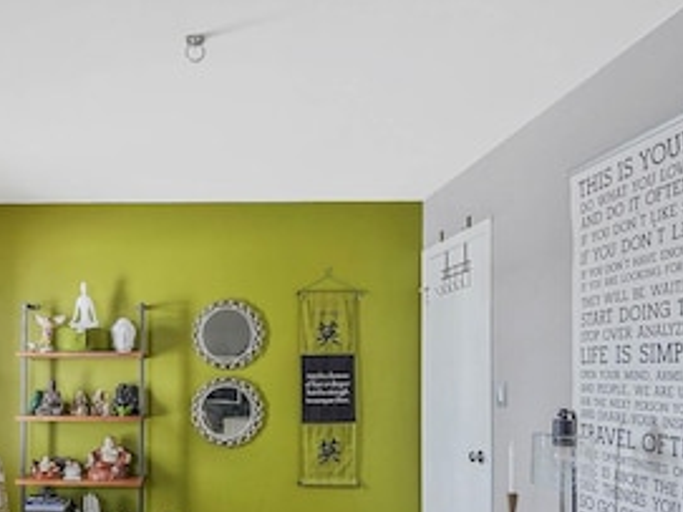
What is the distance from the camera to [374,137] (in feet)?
10.9

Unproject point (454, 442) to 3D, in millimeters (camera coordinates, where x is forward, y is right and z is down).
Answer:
(3787, 594, 1068)

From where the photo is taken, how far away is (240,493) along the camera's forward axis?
393 cm

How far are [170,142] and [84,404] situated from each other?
1.76m

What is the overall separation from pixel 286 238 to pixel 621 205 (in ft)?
7.18

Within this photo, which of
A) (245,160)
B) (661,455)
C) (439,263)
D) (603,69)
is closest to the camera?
(661,455)

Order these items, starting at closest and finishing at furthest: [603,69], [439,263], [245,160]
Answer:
[603,69], [245,160], [439,263]

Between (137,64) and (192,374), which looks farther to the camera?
(192,374)

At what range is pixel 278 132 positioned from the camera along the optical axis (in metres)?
3.13

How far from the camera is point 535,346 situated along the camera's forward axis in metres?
3.03

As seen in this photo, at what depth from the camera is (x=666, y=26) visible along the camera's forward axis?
8.05 feet

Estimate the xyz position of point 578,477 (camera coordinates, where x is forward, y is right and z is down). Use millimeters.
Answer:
(2555, 822, 829)

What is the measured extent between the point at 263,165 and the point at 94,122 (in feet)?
3.39

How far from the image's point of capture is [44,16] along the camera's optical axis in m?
1.96

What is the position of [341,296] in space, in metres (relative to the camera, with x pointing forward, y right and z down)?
(4.31, -0.04, 0.28)

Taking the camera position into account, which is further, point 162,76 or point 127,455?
point 127,455

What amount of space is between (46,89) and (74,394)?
2115 millimetres

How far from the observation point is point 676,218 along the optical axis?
227 cm

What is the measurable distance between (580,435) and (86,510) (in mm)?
2717

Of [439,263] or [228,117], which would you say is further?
[439,263]

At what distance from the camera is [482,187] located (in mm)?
3657

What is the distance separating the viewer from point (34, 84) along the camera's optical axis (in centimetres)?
237

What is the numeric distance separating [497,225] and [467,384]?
33.7 inches
